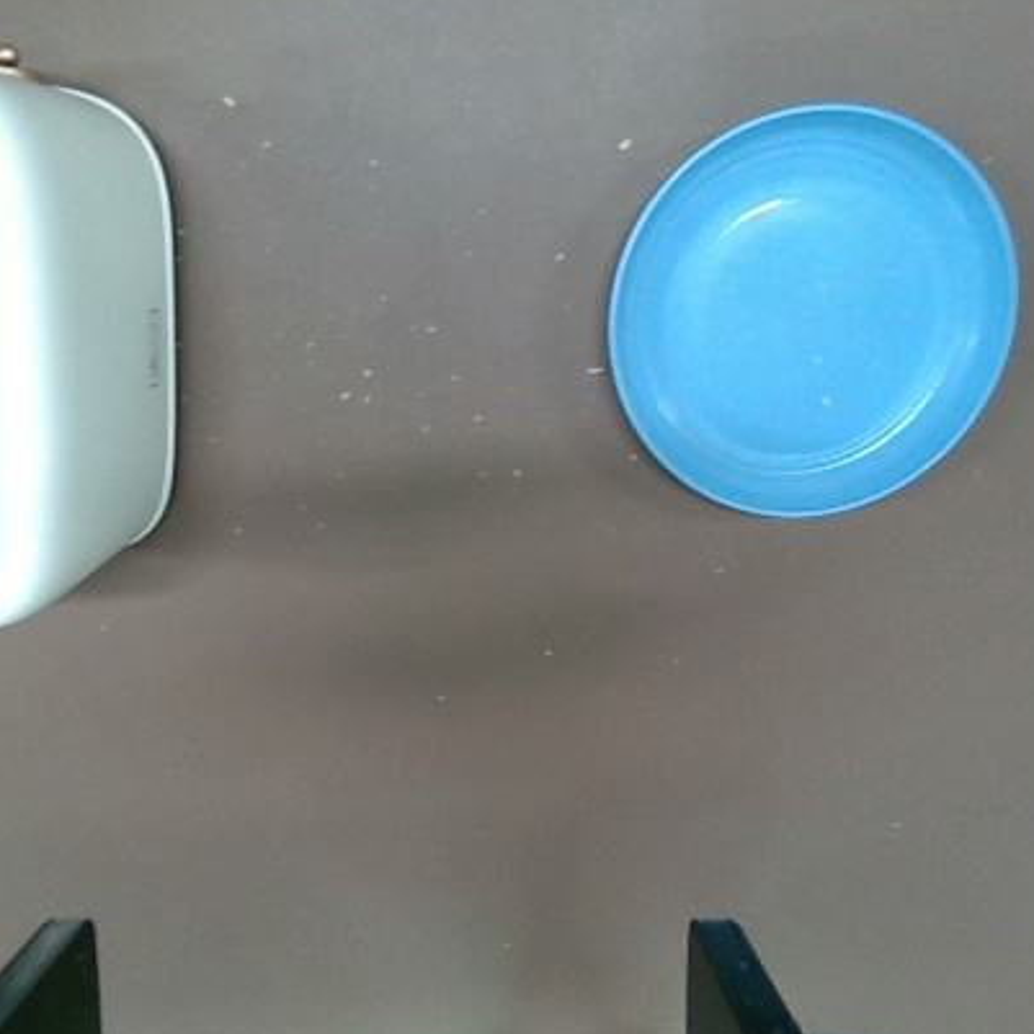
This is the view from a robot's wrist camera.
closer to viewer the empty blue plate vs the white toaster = The white toaster
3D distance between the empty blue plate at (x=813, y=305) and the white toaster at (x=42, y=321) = 14in
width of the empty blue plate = 8in
